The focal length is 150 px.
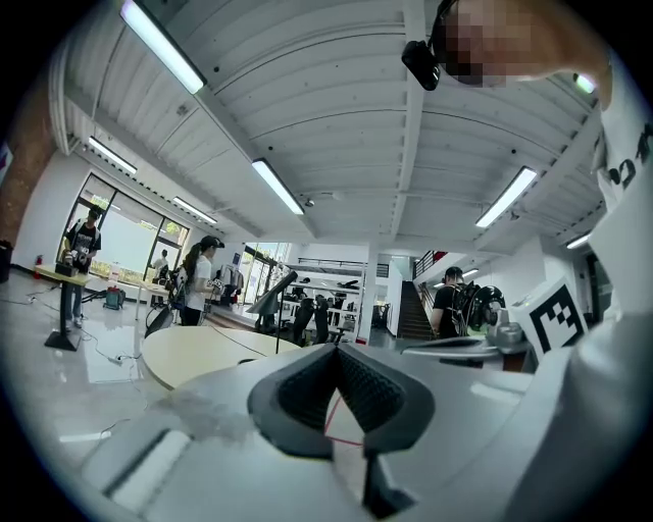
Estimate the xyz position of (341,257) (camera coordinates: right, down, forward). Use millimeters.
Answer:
(364, -216, 4490)

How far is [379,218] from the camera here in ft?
8.313

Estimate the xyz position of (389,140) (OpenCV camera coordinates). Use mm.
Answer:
(575, -1192, 1176)

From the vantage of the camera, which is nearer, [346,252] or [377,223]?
[377,223]

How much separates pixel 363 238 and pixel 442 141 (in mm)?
2160

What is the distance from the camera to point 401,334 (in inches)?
155.29

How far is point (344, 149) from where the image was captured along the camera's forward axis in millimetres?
1374

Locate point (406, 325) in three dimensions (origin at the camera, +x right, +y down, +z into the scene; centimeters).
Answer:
(227.6, 179.2, 406.8)

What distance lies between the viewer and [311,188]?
2.036 metres

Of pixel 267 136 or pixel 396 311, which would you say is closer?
pixel 267 136

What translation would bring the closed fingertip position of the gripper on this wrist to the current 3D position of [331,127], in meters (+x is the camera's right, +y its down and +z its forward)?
(0.012, -1.330, 1.044)

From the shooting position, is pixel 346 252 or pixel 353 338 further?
pixel 346 252

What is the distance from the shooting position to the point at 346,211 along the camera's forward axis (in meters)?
2.491

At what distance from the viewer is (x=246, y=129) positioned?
3.858 feet

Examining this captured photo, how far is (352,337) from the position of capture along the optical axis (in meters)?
2.269

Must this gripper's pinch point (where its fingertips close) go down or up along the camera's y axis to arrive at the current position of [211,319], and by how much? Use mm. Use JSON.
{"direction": "down", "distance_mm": 1296}

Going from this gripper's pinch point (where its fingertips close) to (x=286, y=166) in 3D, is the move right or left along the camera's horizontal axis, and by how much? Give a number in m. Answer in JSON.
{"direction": "left", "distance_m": 0.536}

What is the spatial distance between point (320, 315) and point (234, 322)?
2.580 m

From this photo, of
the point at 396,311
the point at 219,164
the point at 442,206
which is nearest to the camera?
the point at 219,164

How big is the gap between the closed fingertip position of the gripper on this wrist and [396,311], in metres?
4.517

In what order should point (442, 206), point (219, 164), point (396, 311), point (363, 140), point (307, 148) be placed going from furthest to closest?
point (396, 311) → point (442, 206) → point (219, 164) → point (307, 148) → point (363, 140)

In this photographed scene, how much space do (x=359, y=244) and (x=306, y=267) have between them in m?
1.180

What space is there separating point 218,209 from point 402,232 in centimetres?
363.1

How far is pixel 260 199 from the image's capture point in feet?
7.960

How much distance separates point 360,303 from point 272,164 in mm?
2398

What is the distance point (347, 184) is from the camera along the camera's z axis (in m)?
1.868

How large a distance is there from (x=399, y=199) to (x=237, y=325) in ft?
13.247
